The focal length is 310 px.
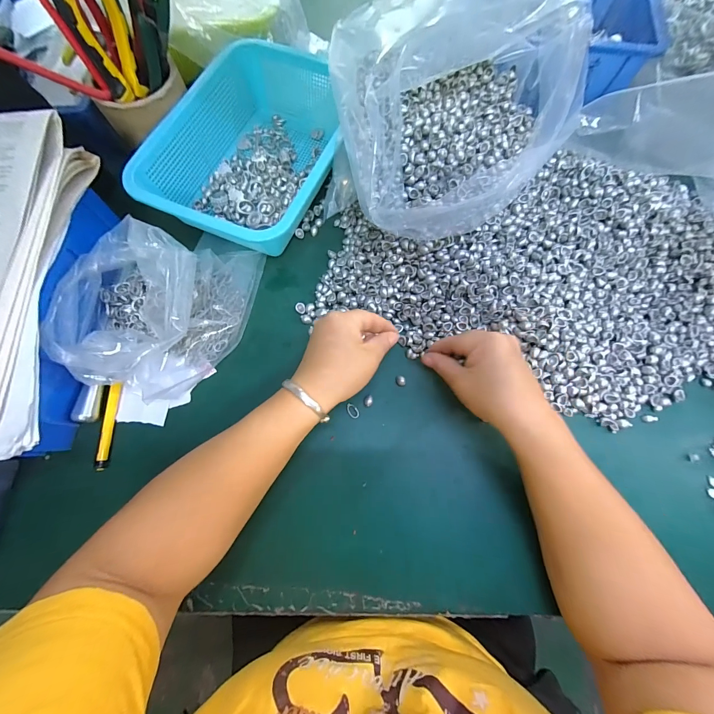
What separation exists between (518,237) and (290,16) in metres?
0.42

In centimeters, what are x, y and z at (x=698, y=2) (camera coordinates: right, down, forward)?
(50.1, -52.0, 45.3)

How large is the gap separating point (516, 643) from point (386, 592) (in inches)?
7.94

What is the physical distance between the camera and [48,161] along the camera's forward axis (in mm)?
263

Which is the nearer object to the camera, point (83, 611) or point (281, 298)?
point (83, 611)

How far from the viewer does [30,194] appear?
253mm

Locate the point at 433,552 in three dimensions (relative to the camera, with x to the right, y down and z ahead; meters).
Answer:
(0.070, 0.180, 0.284)

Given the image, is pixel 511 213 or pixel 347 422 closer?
pixel 347 422

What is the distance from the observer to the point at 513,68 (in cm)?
36.8

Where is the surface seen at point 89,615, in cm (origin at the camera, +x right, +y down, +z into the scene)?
(-14.5, 14.0, 16.7)

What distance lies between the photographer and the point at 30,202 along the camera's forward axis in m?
0.25

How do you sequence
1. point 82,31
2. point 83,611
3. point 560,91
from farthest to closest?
point 560,91
point 82,31
point 83,611

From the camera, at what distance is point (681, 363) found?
1.067 ft

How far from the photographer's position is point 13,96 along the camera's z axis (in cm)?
29.5

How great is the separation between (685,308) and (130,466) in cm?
61.2

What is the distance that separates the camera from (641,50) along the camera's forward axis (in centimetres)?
37.1

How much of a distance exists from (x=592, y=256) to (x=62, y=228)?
528mm

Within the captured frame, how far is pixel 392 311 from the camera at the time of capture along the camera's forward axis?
35.0cm

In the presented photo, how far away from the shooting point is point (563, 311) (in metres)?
0.34

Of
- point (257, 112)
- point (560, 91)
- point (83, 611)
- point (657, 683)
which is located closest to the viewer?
point (83, 611)

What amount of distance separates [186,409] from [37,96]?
13.50 inches

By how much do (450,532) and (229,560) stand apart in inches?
8.08

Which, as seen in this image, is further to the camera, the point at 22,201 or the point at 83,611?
the point at 22,201
